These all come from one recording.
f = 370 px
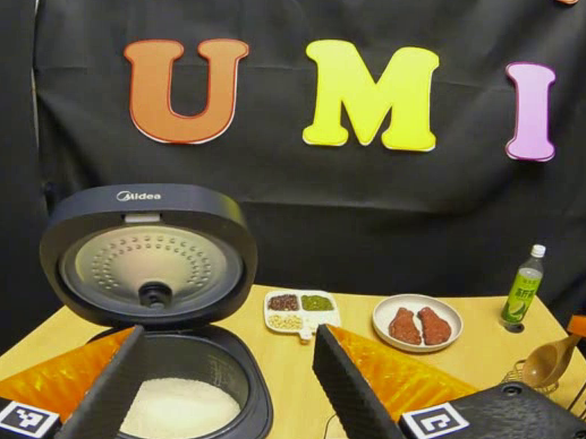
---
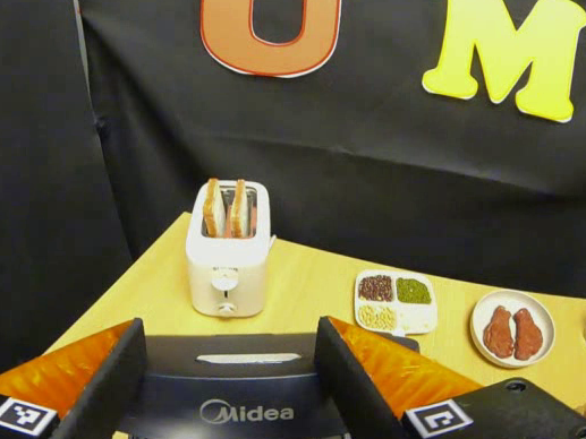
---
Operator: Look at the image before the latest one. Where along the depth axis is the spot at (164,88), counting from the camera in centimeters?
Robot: 79.1
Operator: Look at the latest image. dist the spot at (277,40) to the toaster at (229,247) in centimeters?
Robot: 44.0
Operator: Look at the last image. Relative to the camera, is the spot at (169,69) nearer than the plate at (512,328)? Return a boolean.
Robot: false
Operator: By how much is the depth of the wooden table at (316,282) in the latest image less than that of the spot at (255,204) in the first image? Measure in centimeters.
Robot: 25.0
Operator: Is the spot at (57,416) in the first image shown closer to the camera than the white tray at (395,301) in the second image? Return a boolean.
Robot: true
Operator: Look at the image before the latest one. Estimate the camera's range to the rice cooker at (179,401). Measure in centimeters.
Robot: 40.9
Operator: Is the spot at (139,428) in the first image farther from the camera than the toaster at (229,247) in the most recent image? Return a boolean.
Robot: false
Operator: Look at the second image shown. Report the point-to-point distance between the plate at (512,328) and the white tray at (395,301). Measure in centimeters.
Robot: 24.7
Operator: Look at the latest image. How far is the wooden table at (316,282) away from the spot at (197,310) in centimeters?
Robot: 21.8
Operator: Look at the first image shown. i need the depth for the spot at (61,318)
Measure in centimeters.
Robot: 58.9
